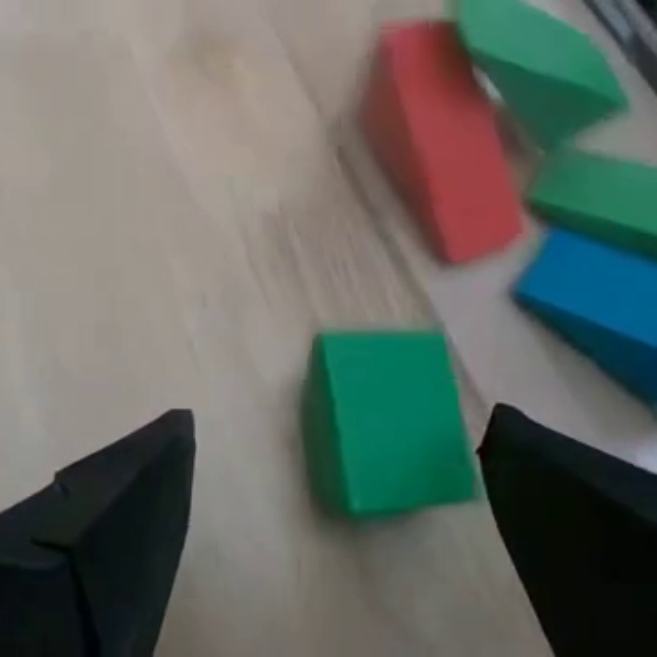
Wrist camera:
1. Sweeping a vertical line from the image's left edge toward its right, would it reach the red block at (431,128) before the small green block at (541,61)?
Yes
2. Which side of the red block at (431,128) is the small green block at (541,61) not on, left or right?
Left
